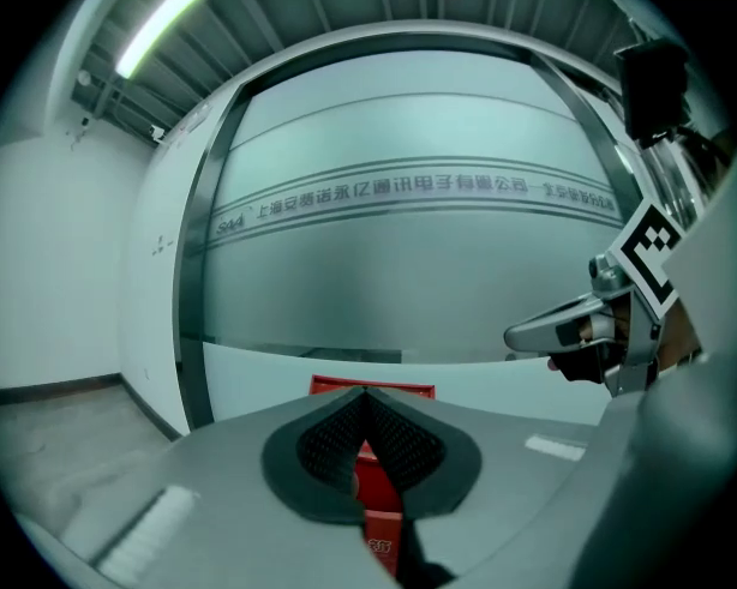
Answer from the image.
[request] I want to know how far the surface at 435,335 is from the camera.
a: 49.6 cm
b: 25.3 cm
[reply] a
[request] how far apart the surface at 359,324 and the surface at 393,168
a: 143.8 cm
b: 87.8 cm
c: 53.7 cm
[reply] c
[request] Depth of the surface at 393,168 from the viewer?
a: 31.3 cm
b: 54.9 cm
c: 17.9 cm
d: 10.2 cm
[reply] b
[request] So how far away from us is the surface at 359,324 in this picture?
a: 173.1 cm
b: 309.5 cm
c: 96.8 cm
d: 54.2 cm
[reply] d
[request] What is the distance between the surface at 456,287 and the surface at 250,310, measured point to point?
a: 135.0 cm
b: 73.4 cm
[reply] b
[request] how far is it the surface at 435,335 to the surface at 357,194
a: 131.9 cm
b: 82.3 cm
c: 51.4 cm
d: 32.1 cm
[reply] c
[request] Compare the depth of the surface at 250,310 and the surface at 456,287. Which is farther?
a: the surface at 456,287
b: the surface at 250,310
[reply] b
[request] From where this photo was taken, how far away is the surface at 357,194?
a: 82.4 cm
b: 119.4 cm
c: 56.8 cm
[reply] c
